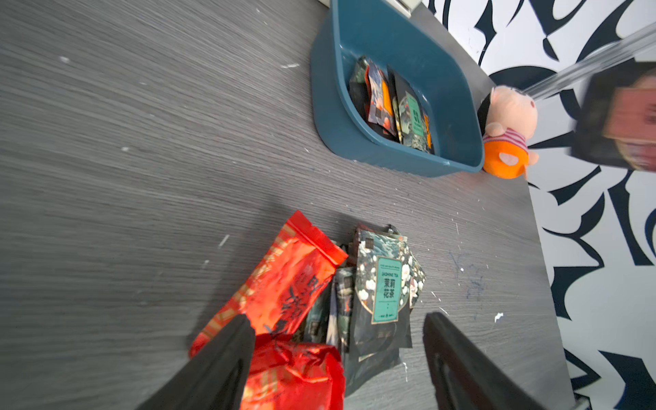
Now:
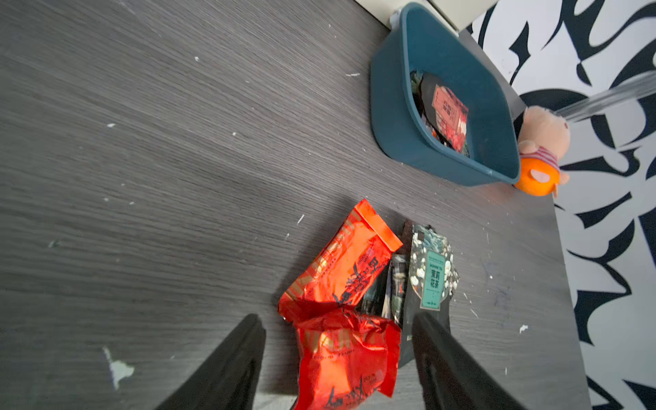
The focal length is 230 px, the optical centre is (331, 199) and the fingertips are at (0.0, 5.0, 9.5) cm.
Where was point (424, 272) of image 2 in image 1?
[374, 283]
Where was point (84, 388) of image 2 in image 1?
out of view
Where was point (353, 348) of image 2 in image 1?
[283, 389]
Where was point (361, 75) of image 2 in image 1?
[300, 65]
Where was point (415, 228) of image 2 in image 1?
[362, 236]
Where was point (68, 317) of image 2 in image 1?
out of view
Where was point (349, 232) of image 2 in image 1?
[280, 251]
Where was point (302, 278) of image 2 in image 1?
[222, 313]
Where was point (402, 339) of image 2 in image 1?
[348, 365]
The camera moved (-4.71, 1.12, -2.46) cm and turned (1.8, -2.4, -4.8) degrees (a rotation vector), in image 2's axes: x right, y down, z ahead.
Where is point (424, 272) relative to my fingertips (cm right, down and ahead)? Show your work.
Match in image 1: (374, 283)
Lens distortion: small
Corrected for the turn = (374, 283) rotated by (-1.8, 2.4, 4.8) degrees = (377, 296)
Shift in x = 377 - 424 = -47 px
Pixels from centre = 377 - 331 = 46 px
Depth = (focal length * move right - pixels from centre * move ahead) / shift = (230 * (-4.71) - 46 * (-2.46)) / (-47) = (-1083.3 - (-113.16)) / (-47) = -970.14 / (-47) = 20.6 cm
Right of the camera ~ 8.3 cm
Down from the camera ~ 6.1 cm
From the fingertips = (right, down, depth) - fingertips = (8.3, 6.1, 20.6) - (0.0, 5.0, 9.5) = (8.3, 1.1, 11.1) cm
Between the fingers? no
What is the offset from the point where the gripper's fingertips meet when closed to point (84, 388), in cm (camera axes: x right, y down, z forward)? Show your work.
Match in image 1: out of view, so can't triangulate
Depth by eye ~ 11.1 cm
Right of the camera ~ -12.0 cm
Down from the camera ~ 8.6 cm
From the fingertips = (right, down, depth) - fingertips = (-12.0, 8.6, 11.1) - (0.0, 5.0, 9.5) = (-12.0, 3.6, 1.6) cm
Between the fingers? no
